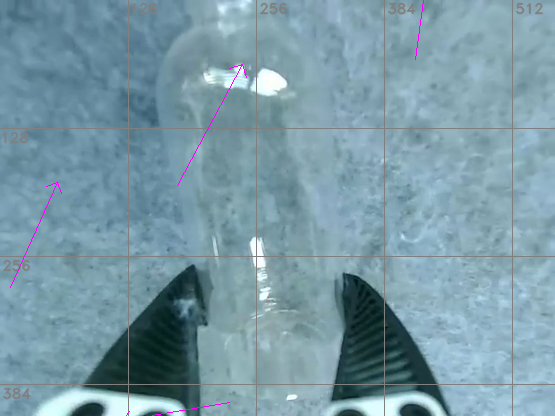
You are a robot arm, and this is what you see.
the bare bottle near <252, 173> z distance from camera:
11.4 cm.
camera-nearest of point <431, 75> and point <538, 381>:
Point <431, 75>.
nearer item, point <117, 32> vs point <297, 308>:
Point <117, 32>.
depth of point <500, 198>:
12.6 cm.
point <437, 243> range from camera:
13.2 cm.
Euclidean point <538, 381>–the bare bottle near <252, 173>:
14.0 cm.
